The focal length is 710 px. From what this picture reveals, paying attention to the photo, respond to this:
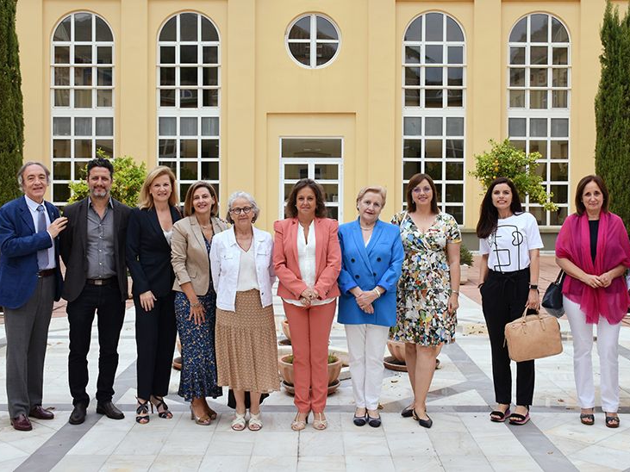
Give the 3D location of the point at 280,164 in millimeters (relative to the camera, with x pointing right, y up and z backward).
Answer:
(-988, 2038, -20398)

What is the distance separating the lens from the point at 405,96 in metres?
20.7

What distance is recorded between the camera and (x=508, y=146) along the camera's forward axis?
56.6ft

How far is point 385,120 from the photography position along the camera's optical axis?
66.1 feet

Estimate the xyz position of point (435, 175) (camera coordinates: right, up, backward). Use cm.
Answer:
(351, 177, -2070)

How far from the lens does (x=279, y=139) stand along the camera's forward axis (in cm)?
2048

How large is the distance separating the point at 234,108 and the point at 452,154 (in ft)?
21.0

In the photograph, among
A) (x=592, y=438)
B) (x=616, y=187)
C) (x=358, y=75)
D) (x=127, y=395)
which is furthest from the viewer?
(x=358, y=75)

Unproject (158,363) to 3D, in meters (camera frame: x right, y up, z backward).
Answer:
(-1.20, -0.98, -5.43)

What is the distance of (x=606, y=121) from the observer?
541 inches

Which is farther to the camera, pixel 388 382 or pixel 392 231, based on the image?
pixel 388 382

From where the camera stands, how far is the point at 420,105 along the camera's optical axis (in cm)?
2068

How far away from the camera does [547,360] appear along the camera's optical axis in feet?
24.8

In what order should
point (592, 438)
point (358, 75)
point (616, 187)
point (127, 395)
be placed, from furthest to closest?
point (358, 75) → point (616, 187) → point (127, 395) → point (592, 438)

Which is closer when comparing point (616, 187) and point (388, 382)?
point (388, 382)

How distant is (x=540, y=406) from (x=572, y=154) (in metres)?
16.4

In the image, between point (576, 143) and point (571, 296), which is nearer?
point (571, 296)

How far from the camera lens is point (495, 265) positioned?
17.4 ft

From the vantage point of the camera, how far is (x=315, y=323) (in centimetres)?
520

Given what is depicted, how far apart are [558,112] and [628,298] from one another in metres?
16.8

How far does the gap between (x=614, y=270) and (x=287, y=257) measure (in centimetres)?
237

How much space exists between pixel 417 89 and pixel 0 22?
41.6ft

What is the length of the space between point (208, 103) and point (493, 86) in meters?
8.21
